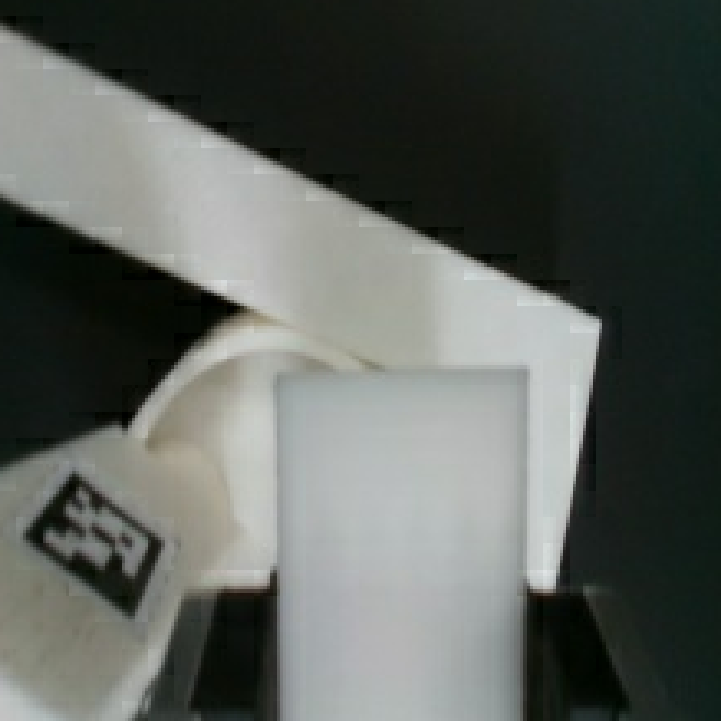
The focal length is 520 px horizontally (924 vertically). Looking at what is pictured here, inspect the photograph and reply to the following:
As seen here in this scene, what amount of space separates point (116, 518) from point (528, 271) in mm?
122

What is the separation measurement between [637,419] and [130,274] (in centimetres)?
16.1

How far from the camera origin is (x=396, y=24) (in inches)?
5.96

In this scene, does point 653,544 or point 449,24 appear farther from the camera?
point 653,544

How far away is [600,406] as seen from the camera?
0.557 ft

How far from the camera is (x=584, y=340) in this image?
0.137 meters

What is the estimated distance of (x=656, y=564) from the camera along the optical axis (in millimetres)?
178

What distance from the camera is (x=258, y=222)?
4.95 inches

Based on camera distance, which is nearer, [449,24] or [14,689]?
[14,689]

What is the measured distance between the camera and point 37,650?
2.86 inches

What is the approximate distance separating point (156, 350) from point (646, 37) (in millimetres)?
158

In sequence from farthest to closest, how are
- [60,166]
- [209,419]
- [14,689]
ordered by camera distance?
[209,419] → [60,166] → [14,689]

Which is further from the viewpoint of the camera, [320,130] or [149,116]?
[320,130]

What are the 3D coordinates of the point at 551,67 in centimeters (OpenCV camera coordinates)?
(5.8, -5.0, 15.6)

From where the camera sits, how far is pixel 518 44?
155 mm

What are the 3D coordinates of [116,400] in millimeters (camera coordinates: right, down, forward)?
(-73, 7, 156)

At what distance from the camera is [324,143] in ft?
0.503

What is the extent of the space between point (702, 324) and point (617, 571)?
5.4cm

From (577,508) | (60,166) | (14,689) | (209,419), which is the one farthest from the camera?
(577,508)

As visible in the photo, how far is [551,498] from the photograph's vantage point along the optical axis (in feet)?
0.459

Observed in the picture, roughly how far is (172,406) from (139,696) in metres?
0.065

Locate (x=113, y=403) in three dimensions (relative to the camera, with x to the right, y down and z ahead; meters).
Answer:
(-0.074, 0.007, 0.156)
